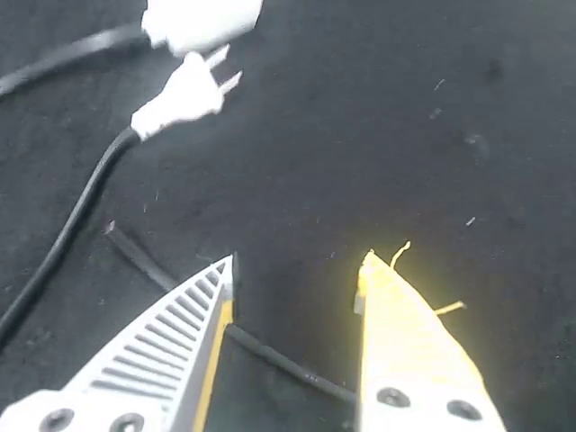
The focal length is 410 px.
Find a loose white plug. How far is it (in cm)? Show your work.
Pixel: (181, 90)
Opposite edges: (169, 78), (208, 113)
Size in the image = √((208 − 169)² + (113 − 78)²) = 52 px
Physical size ≈ 2.2 cm
Distance from the camera = focal length × physical size / size in the image = 410 × 2.2 / 52 = 17.3 cm
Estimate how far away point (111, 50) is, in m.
0.190
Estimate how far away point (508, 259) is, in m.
0.216
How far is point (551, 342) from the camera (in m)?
0.207
